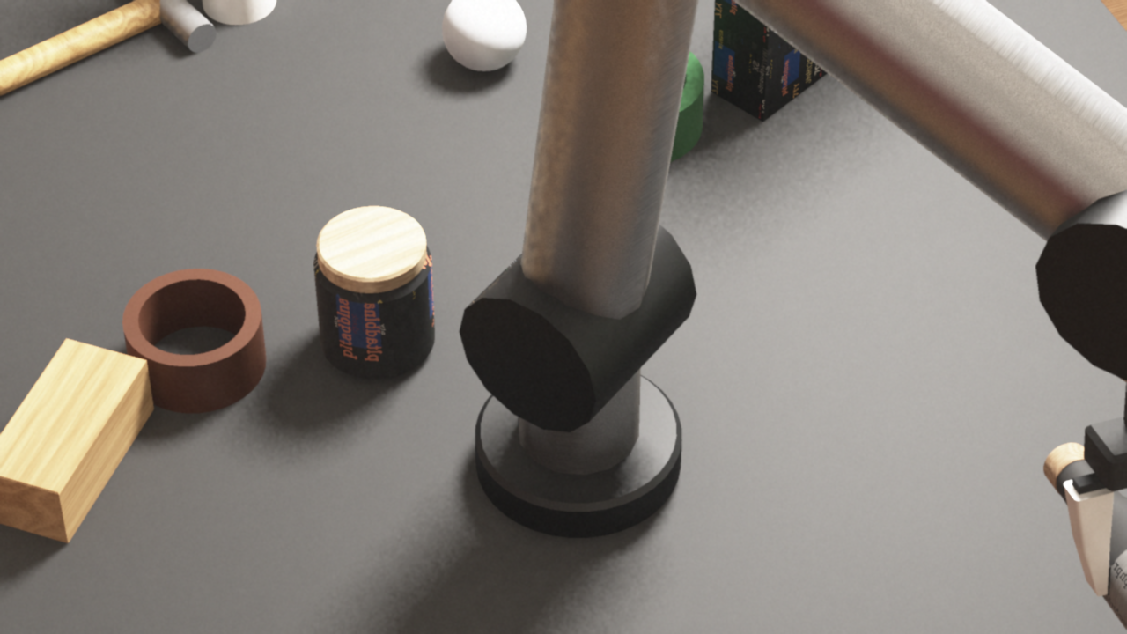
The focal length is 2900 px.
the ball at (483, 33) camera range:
7.5 feet
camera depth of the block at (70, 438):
6.5 feet
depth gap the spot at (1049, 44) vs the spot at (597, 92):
2.1 feet
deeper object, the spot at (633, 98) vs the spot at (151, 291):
the spot at (151, 291)
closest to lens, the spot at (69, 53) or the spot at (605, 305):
the spot at (605, 305)
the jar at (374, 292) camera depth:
6.6 feet
